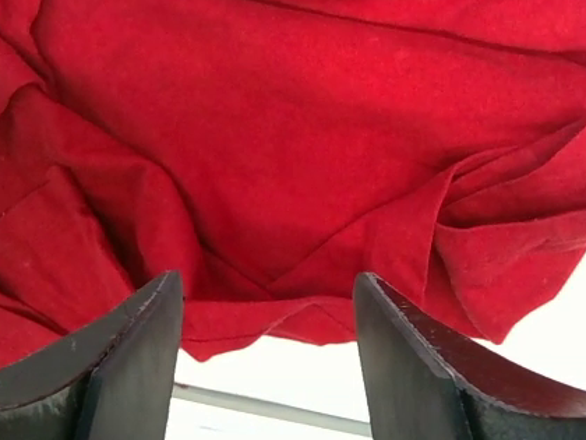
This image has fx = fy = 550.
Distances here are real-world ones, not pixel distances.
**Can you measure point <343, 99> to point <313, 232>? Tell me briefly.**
Around 7 centimeters, point to point.

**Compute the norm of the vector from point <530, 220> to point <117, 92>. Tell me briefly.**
About 21 centimeters, straight-line.

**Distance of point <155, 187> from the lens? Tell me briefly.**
Estimated at 28 centimeters.

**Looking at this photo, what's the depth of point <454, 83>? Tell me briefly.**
I'd say 27 centimeters.

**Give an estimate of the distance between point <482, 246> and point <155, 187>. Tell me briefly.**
Around 16 centimeters, point to point.

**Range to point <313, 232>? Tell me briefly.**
Around 30 centimeters.

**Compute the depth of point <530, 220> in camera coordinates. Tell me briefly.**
26 centimeters.

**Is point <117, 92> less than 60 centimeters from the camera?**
Yes.

